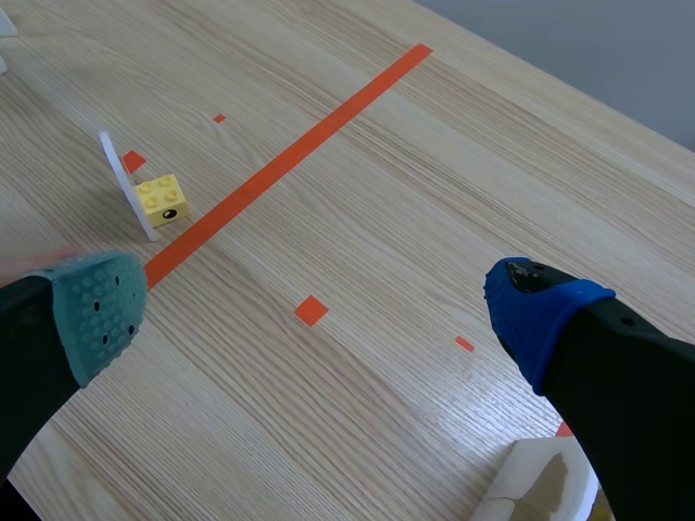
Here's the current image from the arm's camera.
1. how much farther is the spot at (32, 161) compared to the spot at (97, 452)
In cm, please.
~9.8 cm
2. I'm checking: the card near (125, 185) further than 70 cm from the camera? Yes or no?
no
3. I need the actual distance from the brick near (160, 197) to the spot at (335, 293), not the on-screen one. In cm, please.
~16.0 cm
